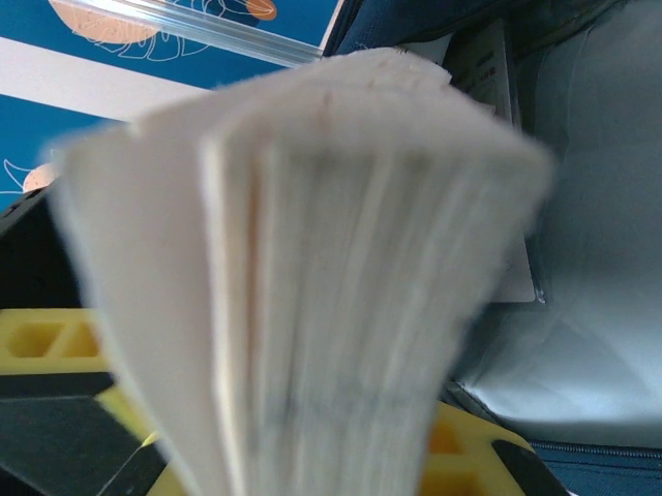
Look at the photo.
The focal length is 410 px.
The distance from the camera to the spot at (237, 52) is 84.5 centimetres.
The photo places the spot at (69, 351) at a depth of 8.7 centimetres.
From the camera's viewpoint, the farther of the spot at (224, 22) and the spot at (102, 459) is the spot at (224, 22).
The spot at (199, 51) appears at a camera distance of 82.5 centimetres.
